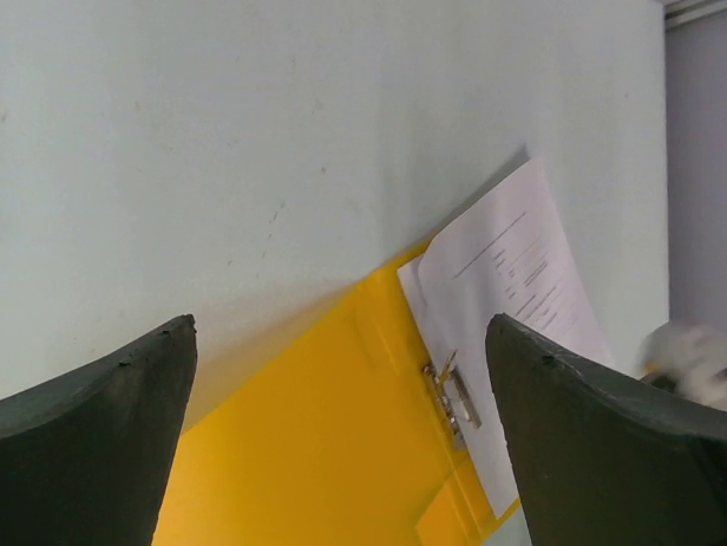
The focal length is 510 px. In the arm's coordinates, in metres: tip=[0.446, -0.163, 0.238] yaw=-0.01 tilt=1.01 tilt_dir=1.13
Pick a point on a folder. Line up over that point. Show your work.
Folder: at (313, 452)
Spot straight below the gripper: (157, 296)
Gap right in the picture ≈ 0.119 m
Gap up in the picture ≈ -0.128 m
Picture right, in the arm's axes = (cos(yaw), sin(yaw)) = (cos(-0.01), sin(-0.01)) = (1.000, -0.010)
Picture up, in the arm's axes = (-sin(yaw), cos(yaw)) = (0.010, 1.000)
Move = gap right * picture right + gap up * picture up = 0.119 * (1.000, -0.010) + (-0.128) * (0.010, 1.000) = (0.118, -0.129) m
Goal = tip + move = (0.446, -0.163) + (0.118, -0.129) = (0.564, -0.292) m
Length of the move = sqrt(0.118^2 + (-0.129)^2) = 0.175 m
Lined up to begin with (within 0.02 m)? 0.175 >= 0.02, so no
